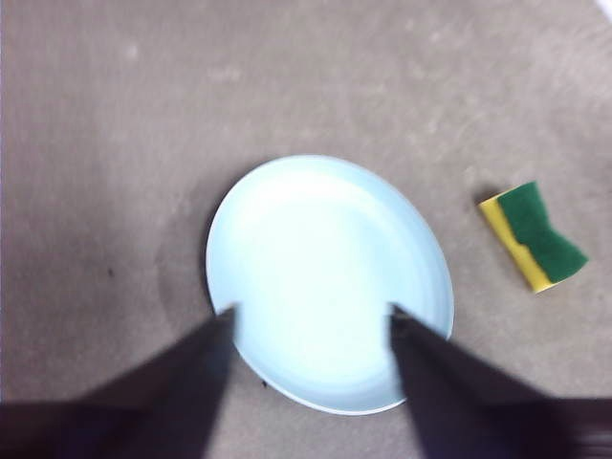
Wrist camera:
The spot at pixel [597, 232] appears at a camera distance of 52.7 cm.
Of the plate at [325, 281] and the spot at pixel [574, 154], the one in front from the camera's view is the plate at [325, 281].
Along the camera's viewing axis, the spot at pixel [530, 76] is 63.4 cm out.
